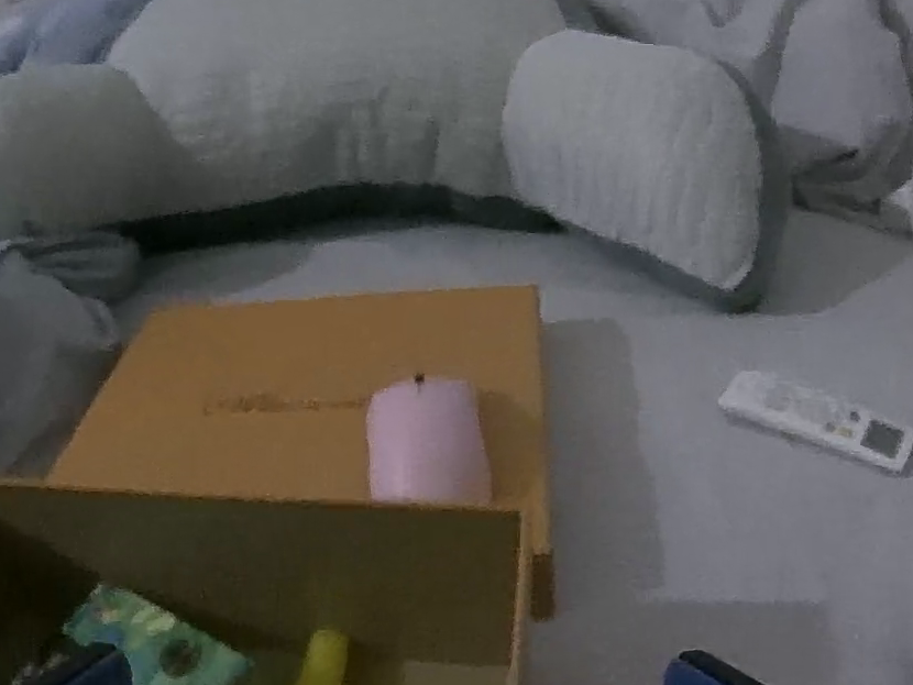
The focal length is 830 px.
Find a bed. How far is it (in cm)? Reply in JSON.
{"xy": [903, 556], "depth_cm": 38.6}
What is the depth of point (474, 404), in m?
0.421
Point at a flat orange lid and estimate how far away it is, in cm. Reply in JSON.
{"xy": [342, 369], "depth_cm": 50.0}
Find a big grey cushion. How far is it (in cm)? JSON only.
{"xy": [342, 95], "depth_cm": 63.8}
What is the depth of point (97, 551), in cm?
36.6
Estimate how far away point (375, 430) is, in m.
0.415
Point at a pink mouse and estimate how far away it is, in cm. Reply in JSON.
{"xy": [427, 441], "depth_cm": 39.3}
